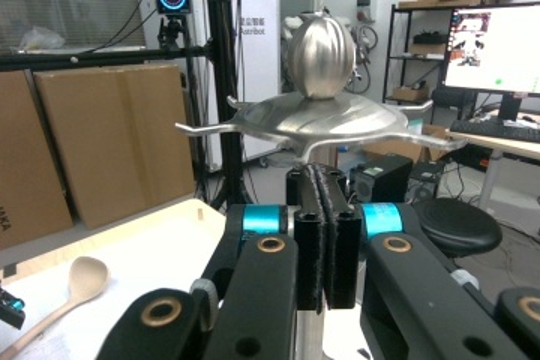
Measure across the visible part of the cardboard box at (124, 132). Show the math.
Real size ~ 75.5 cm
Endpoints: (59, 152), (184, 115)
Apparent size = sqrt((184 - 59)**2 + (152 - 115)**2) = 130 px
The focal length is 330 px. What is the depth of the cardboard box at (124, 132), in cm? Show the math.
Distance = focal length * real size / apparent size = 330 * 75.5 / 130 = 191.7 cm
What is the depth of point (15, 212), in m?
1.757
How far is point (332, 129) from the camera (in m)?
0.128
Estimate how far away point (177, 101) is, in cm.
212.8
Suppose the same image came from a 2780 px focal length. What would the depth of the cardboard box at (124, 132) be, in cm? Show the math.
Distance = focal length * real size / apparent size = 2780 * 75.5 / 130 = 1614.5 cm
